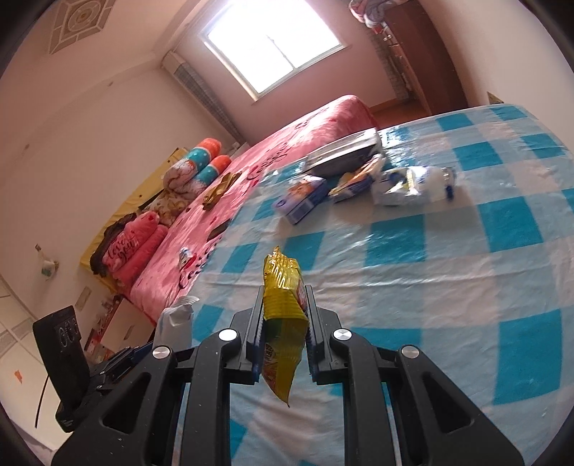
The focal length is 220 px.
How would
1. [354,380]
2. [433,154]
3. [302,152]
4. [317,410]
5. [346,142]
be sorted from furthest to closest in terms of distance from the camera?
[302,152] → [346,142] → [433,154] → [317,410] → [354,380]

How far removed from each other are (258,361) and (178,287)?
2.486 ft

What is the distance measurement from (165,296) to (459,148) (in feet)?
3.104

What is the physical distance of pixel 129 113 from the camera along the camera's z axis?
1931mm

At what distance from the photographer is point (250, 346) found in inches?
2.84

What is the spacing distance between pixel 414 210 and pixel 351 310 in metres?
0.115

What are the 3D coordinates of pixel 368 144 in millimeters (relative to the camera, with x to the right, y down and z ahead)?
(108, -127, 271)

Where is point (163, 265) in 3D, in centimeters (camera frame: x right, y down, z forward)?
(-74.7, 16.5, 115.2)

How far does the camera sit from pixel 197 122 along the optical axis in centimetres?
272.7

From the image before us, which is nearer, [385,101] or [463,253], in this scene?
[463,253]

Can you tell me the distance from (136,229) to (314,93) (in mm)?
2409

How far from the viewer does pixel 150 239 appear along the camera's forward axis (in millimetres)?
1599

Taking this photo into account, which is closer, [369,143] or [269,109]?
[369,143]

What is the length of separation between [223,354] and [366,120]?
159.6cm

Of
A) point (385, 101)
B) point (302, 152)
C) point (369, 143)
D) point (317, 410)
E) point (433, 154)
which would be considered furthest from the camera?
point (385, 101)

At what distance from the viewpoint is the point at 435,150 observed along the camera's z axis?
22.7 centimetres

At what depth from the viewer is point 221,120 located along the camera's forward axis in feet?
9.129

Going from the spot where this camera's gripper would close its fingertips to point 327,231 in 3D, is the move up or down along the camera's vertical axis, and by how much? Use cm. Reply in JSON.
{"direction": "up", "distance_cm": 4.3}

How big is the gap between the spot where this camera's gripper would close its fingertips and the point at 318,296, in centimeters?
7.4

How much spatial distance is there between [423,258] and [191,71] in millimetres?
3525

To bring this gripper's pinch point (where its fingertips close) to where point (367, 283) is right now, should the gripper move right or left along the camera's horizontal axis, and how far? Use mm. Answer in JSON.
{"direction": "right", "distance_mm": 64}

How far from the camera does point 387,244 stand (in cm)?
18.8

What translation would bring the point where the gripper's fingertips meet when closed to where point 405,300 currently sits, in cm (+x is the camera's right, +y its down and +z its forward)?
(8.5, 1.0, 1.3)

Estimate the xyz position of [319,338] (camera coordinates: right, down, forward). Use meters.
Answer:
(0.011, 0.038, 0.076)

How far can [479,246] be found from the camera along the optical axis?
0.125m

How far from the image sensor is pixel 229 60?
2.221 metres

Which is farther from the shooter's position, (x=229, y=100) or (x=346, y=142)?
(x=229, y=100)
